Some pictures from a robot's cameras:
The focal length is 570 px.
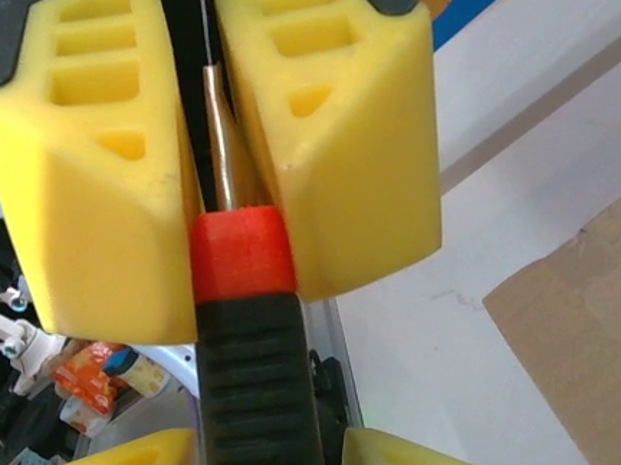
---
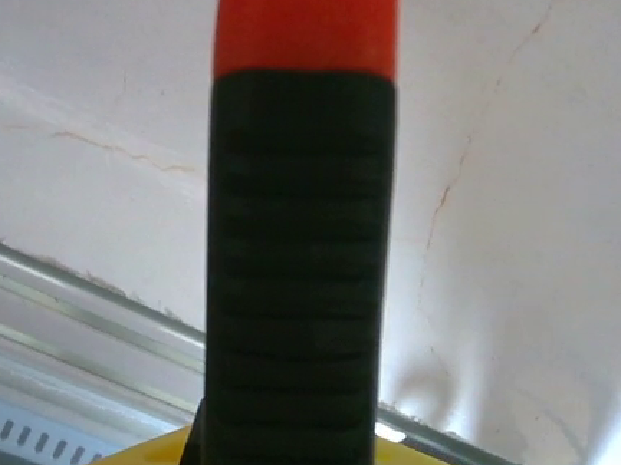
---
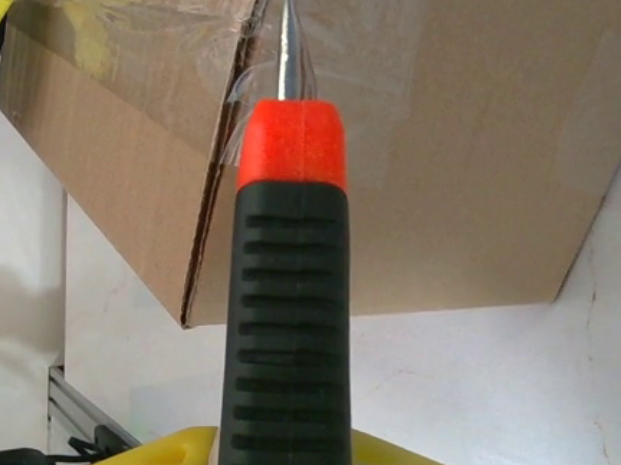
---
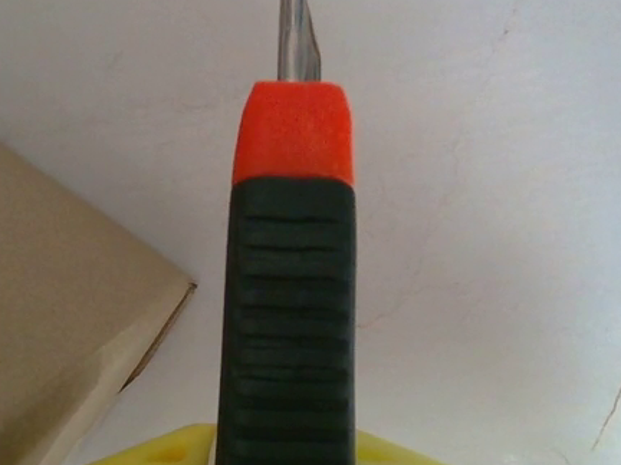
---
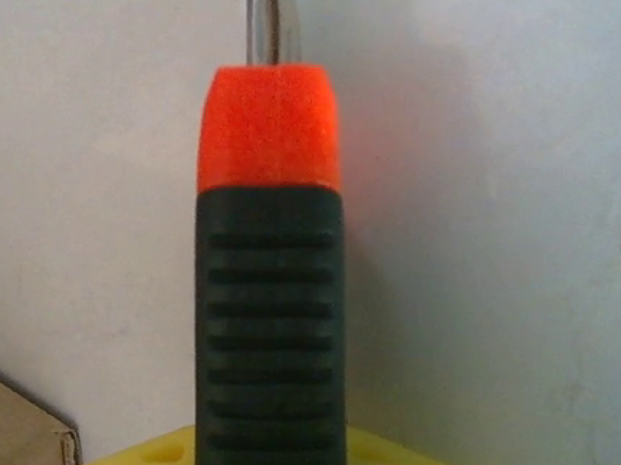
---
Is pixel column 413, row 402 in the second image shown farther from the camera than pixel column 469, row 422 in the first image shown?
No
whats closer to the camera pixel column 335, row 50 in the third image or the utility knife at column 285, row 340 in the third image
The utility knife at column 285, row 340 in the third image
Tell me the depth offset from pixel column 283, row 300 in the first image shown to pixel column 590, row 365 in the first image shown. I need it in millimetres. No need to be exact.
189 mm
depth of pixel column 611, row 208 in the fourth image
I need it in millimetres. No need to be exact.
188 mm
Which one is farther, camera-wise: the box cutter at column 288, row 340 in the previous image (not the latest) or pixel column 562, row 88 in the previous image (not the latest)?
Pixel column 562, row 88 in the previous image (not the latest)
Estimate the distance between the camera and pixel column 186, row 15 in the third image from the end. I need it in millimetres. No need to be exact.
133 mm
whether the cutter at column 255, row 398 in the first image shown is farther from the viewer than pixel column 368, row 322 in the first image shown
No
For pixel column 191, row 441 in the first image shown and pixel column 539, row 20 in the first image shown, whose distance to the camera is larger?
Pixel column 539, row 20 in the first image shown
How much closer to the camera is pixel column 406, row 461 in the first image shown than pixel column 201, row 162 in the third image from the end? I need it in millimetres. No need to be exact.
47 mm
